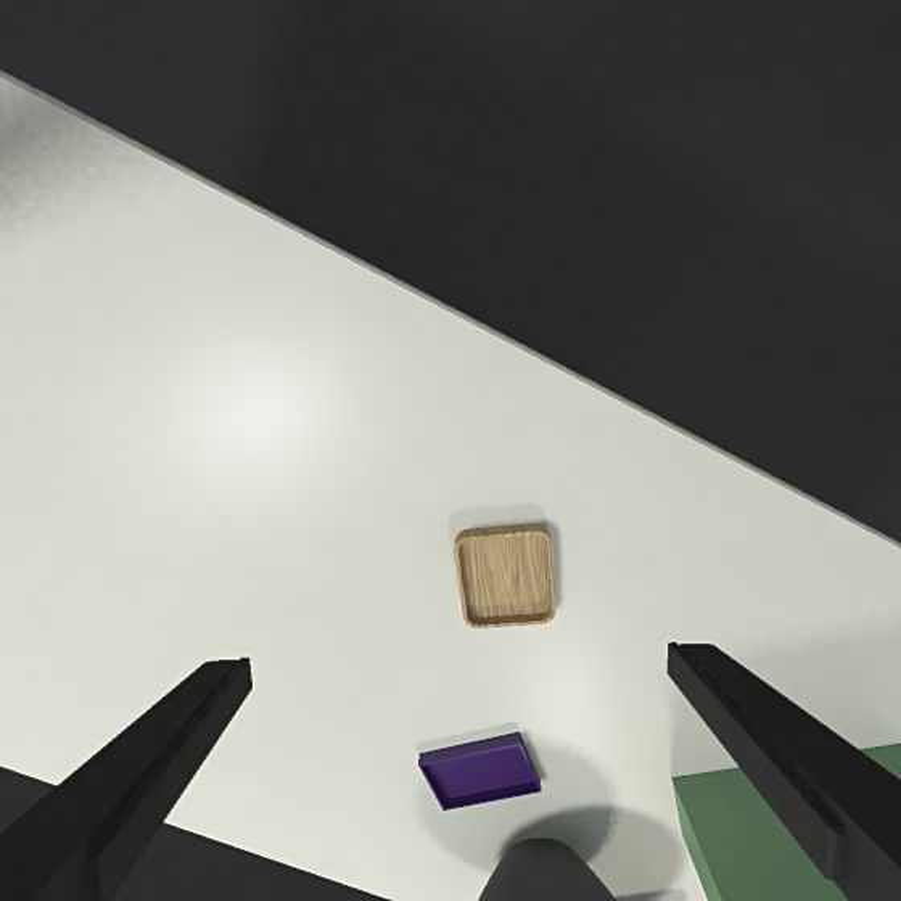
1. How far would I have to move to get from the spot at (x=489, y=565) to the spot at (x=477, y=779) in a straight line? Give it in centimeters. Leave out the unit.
22.5
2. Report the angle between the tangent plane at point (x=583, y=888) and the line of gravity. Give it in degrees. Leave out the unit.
28
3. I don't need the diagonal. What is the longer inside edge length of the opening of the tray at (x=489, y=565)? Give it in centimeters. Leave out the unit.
7.1
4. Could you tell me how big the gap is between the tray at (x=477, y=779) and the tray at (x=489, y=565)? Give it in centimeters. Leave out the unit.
12.1
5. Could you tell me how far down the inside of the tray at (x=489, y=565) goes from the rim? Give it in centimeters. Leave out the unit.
0.8
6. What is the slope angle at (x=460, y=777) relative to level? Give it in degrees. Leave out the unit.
0
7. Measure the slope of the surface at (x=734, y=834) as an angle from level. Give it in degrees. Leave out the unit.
90
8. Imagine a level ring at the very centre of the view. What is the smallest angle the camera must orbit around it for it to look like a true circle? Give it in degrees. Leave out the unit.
20
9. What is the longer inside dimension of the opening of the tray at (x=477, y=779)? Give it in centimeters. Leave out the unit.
8.7
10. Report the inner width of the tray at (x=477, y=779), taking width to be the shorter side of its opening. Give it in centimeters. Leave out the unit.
5.8
